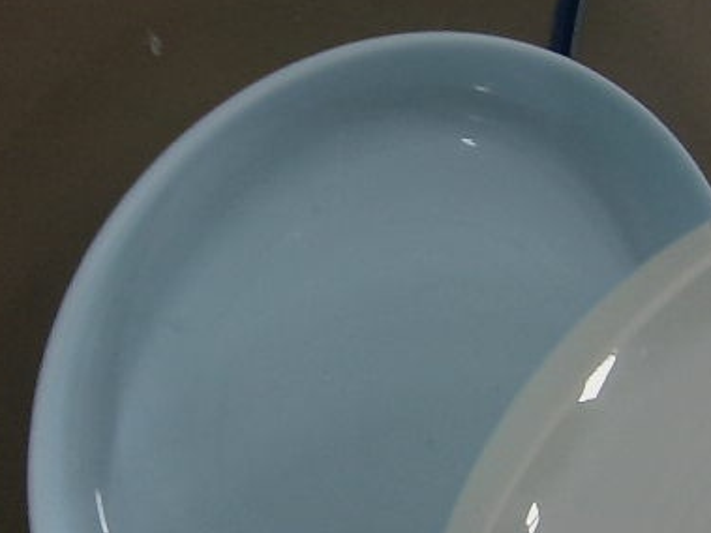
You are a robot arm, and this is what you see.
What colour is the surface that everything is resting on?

The surface is a dark brown.

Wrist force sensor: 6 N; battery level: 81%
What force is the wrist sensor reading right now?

6 N

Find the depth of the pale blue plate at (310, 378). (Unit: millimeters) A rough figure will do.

207 millimetres

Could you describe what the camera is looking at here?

It's a close view of two shiny, round dishes that overlap, with the paler one covering part of the other at the lower right. Both look empty, and a thin dark blue object pokes out from behind the rim at the top.

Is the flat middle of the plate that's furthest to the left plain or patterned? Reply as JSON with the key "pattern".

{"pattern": "plain"}

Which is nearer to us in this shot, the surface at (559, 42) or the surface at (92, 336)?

The surface at (92, 336)

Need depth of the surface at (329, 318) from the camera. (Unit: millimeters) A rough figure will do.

207 millimetres

